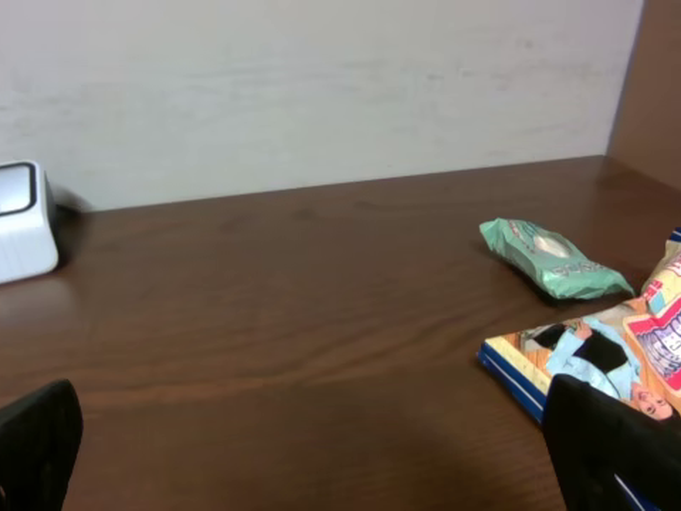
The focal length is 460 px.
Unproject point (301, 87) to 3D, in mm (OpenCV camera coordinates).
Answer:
(-48, -203, 552)

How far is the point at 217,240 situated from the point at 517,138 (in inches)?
17.03

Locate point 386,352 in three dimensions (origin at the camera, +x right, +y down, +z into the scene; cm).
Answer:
(3.4, 7.3, 34.8)

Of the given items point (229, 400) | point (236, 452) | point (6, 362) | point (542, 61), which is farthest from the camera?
point (542, 61)

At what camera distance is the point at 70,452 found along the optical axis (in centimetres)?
8.7

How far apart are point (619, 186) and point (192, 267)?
20.60 inches

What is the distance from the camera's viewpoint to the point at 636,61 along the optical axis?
0.620m

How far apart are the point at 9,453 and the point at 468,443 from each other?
262 millimetres

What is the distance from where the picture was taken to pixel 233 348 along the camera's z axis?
353 mm

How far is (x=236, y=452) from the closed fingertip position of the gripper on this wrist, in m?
0.207

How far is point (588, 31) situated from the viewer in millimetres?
599

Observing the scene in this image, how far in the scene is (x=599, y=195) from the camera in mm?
577

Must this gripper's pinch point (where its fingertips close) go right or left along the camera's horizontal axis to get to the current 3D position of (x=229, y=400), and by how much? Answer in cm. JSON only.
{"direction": "left", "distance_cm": 6.8}

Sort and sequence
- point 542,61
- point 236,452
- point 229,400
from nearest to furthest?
point 236,452 → point 229,400 → point 542,61

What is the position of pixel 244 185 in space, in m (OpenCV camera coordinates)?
(-0.127, -0.092, 0.597)

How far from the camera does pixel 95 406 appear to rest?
0.304m

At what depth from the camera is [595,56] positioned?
2.023 feet

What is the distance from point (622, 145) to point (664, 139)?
0.066 m

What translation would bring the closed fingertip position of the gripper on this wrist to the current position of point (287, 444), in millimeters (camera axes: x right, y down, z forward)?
(-25, 82, 186)

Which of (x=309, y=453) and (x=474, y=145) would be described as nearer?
(x=309, y=453)

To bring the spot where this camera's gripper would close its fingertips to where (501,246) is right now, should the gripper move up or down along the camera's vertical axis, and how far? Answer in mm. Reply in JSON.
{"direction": "up", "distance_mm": 43}

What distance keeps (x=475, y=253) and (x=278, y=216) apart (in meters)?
0.225

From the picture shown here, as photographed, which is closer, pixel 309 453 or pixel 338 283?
pixel 309 453

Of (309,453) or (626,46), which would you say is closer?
(309,453)

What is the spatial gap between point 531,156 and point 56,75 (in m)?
0.619

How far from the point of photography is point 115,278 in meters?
0.437

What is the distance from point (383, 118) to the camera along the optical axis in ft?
1.952
